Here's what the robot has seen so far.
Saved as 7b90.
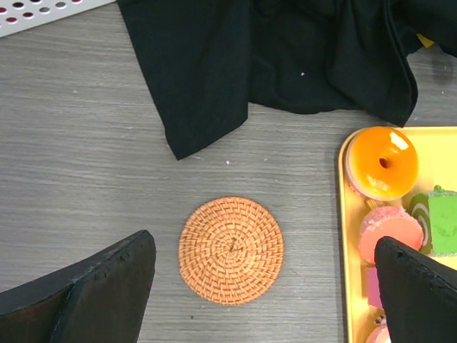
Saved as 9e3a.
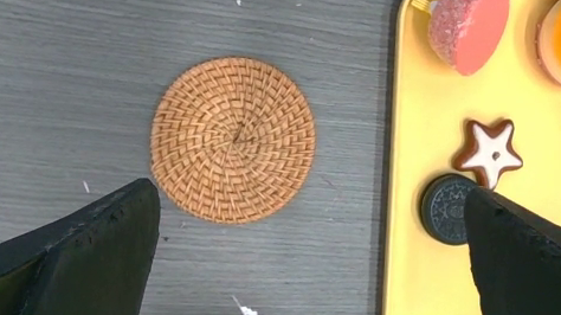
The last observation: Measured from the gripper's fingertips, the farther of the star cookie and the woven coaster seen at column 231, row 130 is the star cookie.
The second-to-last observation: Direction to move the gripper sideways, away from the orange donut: left.
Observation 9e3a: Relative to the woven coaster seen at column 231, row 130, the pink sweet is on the right in the image.
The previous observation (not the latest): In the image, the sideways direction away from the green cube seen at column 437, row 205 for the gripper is left.
